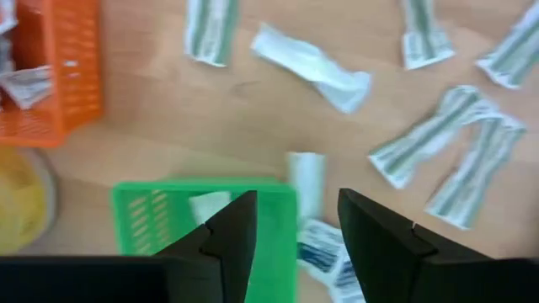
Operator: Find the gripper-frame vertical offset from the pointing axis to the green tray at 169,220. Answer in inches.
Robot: Down by 3 in
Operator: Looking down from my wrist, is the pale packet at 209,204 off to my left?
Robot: Yep
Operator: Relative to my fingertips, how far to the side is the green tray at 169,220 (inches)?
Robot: Left by 4 in
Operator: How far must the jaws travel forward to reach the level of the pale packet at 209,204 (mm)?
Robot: Around 96 mm
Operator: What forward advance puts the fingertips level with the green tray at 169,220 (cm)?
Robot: Around 10 cm
